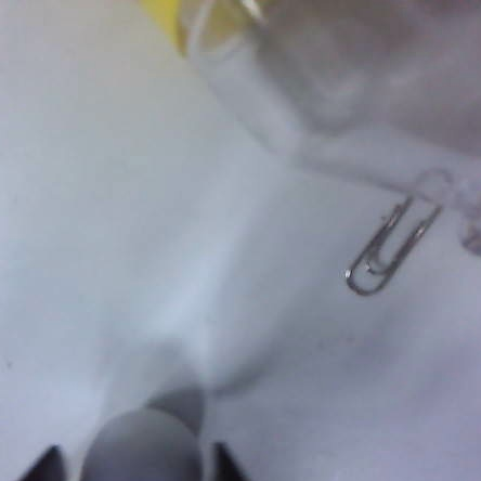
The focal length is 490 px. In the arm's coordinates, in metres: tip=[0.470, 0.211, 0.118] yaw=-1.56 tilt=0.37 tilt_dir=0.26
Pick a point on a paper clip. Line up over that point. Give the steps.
Paper clip: at (391, 250)
Spot straight below the gripper: (142, 450)
Error right in the image ≈ 0.050 m
Error up in the image ≈ 0.037 m
Image right, in the arm's axes = (cos(yaw), sin(yaw)) = (cos(-1.56), sin(-1.56)) = (0.011, -1.000)
Image up, in the arm's axes = (-sin(yaw), cos(yaw)) = (1.000, 0.011)
Move = error right * image right + error up * image up = 0.050 * (0.011, -1.000) + 0.037 * (1.000, 0.011) = (0.038, -0.050) m
Goal = tip + move = (0.470, 0.211) + (0.038, -0.050) = (0.508, 0.161) m
Length of the move = sqrt(0.038^2 + (-0.050)^2) = 0.063 m
Lined up to begin with (within 0.02 m)? 0.063 >= 0.02, so no
